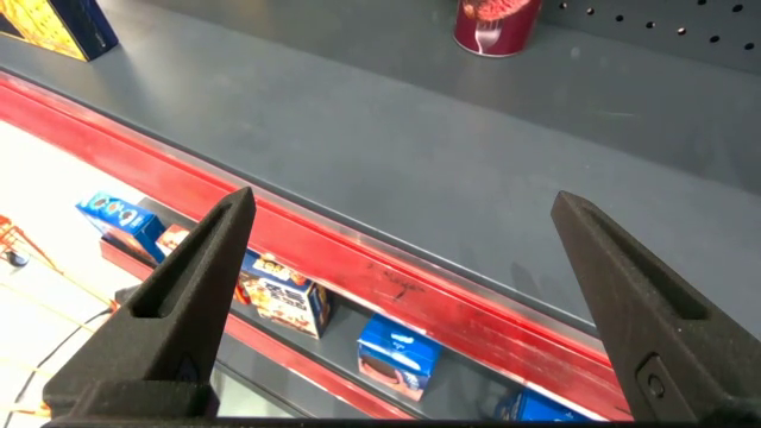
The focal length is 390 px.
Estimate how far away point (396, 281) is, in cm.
26.4
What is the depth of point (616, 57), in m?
0.36
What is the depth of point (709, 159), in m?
0.29
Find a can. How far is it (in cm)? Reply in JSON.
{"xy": [495, 21], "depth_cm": 33.4}
